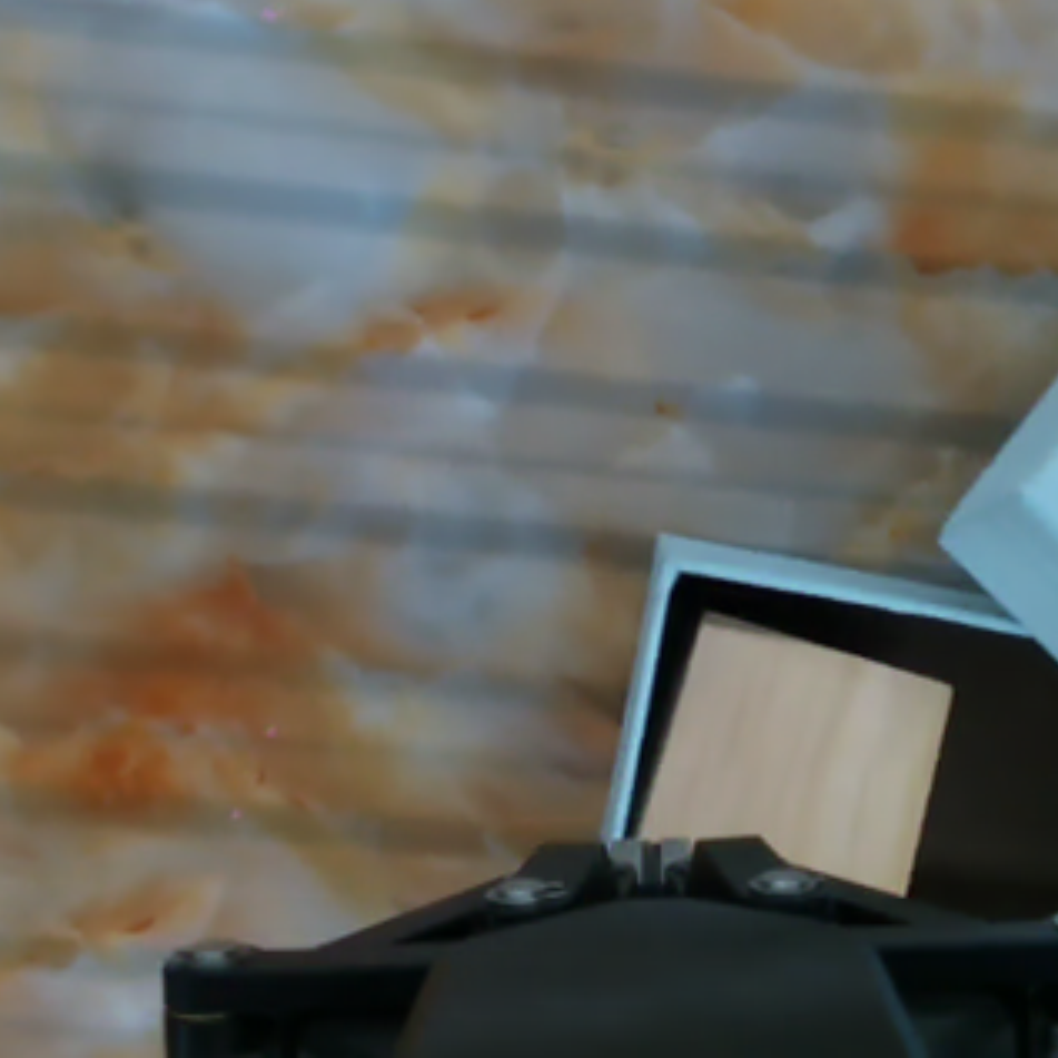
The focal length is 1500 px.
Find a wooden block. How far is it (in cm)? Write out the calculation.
Position in the image: (802, 739)
Opposite edges: (672, 725), (928, 786)
Size in pixels = √((928 − 672)² + (786 − 725)²) = 263 px
Actual size ≈ 5.8 cm
Distance from the camera = focal length × actual size ÷ size in pixels = 1500 × 5.8 ÷ 263 = 33.1 cm
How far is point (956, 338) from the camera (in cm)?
39.1
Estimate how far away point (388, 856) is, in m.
0.39
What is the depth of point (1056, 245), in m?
0.39
